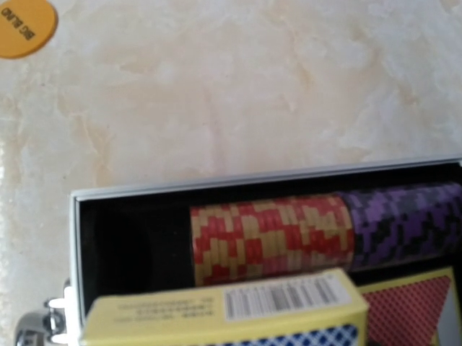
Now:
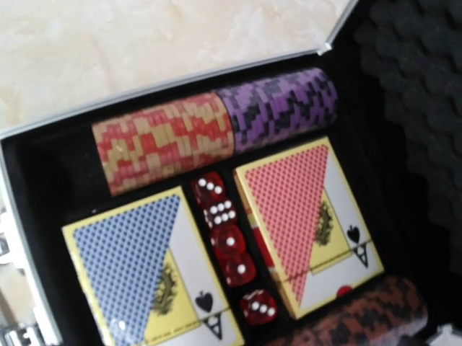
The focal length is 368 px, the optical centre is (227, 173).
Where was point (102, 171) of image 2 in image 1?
[189, 261]
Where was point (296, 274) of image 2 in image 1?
out of view
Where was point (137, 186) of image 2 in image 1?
hidden
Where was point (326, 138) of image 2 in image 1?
[450, 268]
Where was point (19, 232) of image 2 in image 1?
[79, 316]
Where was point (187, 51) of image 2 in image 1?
[310, 128]
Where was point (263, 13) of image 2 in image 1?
[400, 96]
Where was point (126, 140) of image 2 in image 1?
[228, 241]
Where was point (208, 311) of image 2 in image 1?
out of view
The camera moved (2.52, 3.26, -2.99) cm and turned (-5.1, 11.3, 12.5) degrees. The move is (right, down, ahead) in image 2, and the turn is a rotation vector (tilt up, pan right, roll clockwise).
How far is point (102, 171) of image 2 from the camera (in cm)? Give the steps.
Match in image 1: (189, 261)
Lens distortion: small
Corrected for the turn = (189, 261) rotated by (5.1, -11.3, -12.5) degrees = (132, 244)
Shift in y = 244 - 171 = 73 px
Pixels from centre = 244 - 173 = 71 px
Depth = (focal length * move down - pixels from centre * move ahead) / shift = (368 * 3.26 - 71 * (-2.99)) / 73 = (1199.68 - (-212.29)) / 73 = 1411.97 / 73 = 19.3 cm
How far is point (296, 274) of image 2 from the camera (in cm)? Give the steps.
Match in image 1: out of view, so can't triangulate
Estimated depth ≈ 19.7 cm
